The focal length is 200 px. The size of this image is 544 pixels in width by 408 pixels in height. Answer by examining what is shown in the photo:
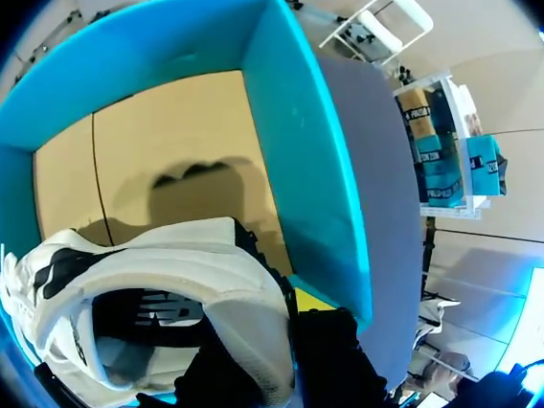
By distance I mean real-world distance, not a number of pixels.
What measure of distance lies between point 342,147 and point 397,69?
2.330 meters

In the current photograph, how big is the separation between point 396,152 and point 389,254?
7.68 inches

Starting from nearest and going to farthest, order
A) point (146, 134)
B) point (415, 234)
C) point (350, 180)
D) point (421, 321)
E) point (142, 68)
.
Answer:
point (350, 180) → point (142, 68) → point (146, 134) → point (415, 234) → point (421, 321)

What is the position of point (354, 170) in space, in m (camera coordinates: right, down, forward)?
(0.128, -0.054, 0.292)

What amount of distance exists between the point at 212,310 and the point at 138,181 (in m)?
0.197

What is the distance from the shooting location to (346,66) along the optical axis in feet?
0.958

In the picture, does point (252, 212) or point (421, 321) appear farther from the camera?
point (421, 321)

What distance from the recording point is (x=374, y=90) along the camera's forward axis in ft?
1.025

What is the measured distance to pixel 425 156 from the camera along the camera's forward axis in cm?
90.2

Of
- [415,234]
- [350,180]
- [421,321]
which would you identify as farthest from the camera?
[421,321]

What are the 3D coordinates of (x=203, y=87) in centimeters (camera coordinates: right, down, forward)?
(-8.7, -14.7, 21.3)

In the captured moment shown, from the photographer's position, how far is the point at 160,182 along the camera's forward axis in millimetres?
203

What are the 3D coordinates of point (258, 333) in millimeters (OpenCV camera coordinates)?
(-6, 47, 62)

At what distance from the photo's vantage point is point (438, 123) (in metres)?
0.793

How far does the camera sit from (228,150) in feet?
0.743

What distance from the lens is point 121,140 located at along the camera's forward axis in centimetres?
18.4

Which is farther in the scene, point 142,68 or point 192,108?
point 192,108

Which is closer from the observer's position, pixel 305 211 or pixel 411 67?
pixel 305 211

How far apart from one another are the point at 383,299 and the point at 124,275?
41.2 centimetres

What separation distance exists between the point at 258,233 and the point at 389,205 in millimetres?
241

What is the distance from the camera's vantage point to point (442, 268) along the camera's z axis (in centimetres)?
126.9

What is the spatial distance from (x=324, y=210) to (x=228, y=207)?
0.393ft

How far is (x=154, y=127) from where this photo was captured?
7.79 inches
